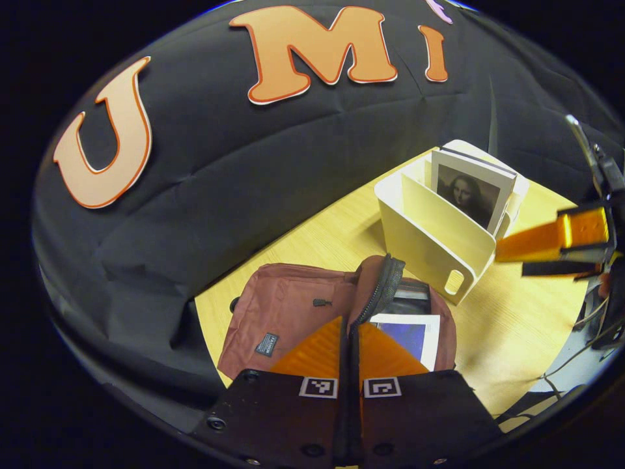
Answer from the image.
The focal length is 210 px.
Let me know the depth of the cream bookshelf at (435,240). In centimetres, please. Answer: 27.5 centimetres.
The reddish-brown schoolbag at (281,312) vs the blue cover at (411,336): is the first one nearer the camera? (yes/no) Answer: No.
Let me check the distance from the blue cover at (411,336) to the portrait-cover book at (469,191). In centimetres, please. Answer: 30.0 centimetres.
